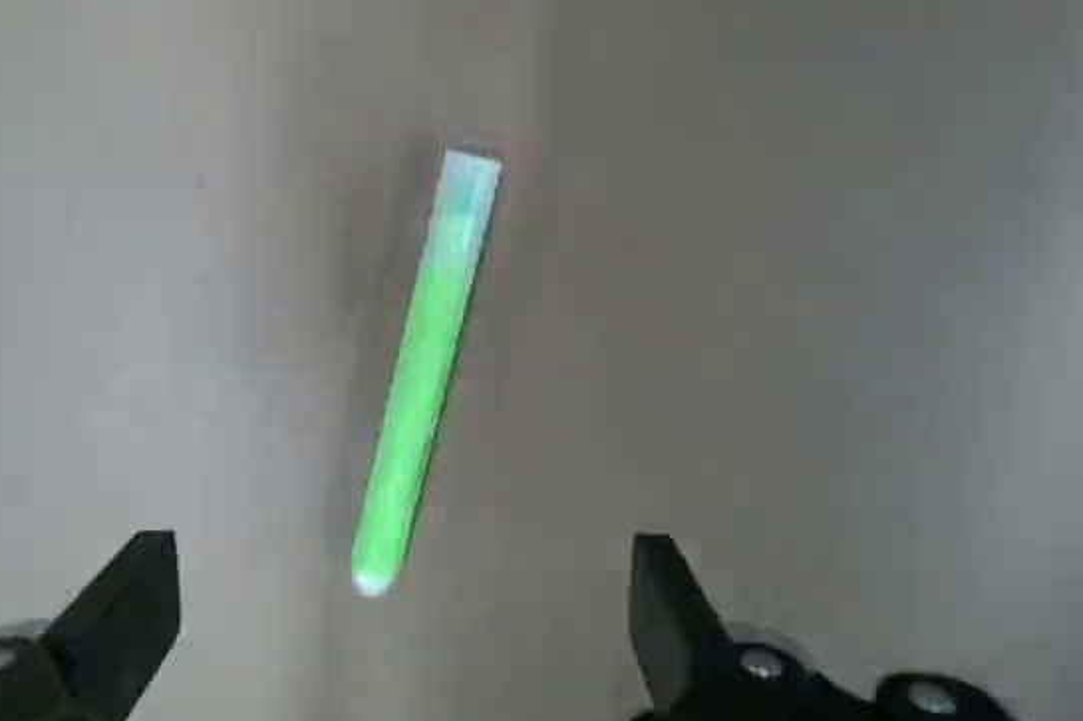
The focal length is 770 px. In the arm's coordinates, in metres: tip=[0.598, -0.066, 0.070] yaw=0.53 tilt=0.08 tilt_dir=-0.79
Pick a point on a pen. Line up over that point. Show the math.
Pen: at (420, 372)
Going straight down, the gripper lands at: (421, 427)
Gap right in the image ≈ 0.000 m
Gap up in the image ≈ 0.016 m
Image right, in the arm's axes = (cos(yaw), sin(yaw)) = (cos(0.53), sin(0.53)) = (0.863, 0.506)
Image up, in the arm's axes = (-sin(yaw), cos(yaw)) = (-0.506, 0.863)
Move = gap right × image right + gap up × image up = 0.000 × (0.863, 0.506) + 0.016 × (-0.506, 0.863) = (-0.008, 0.014) m
New position = tip + move = (0.598, -0.066) + (-0.008, 0.014) = (0.590, -0.052) m
Length of the move = √((-0.008)² + 0.014²) = 0.016 m
Lined up before the move (within 0.02 m)? 0.016 < 0.02, so yes
